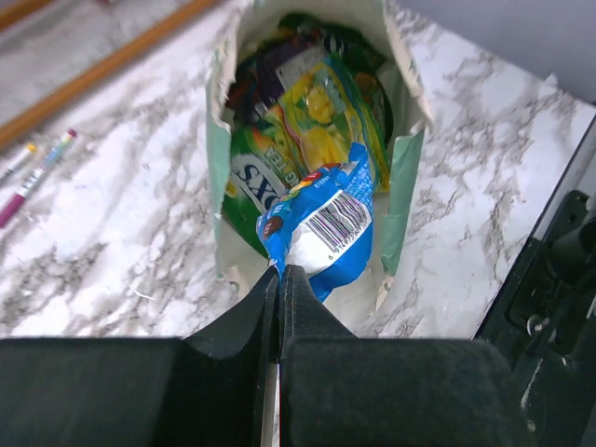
Query: Work out how far the spot at (x=564, y=253) is from the spot at (x=558, y=142).
A. 9.8 cm
B. 18.8 cm
C. 5.1 cm
D. 2.6 cm
Result: B
Query: Work out how far the spot at (x=81, y=358) is from the spot at (x=581, y=335).
A. 84.4 cm
B. 27.3 cm
C. 15.5 cm
D. 48.0 cm
Result: D
Query: Work out how far the spot at (x=142, y=320) is from the spot at (x=99, y=56).
A. 67.0 cm
B. 38.1 cm
C. 21.6 cm
D. 118.0 cm
Result: B
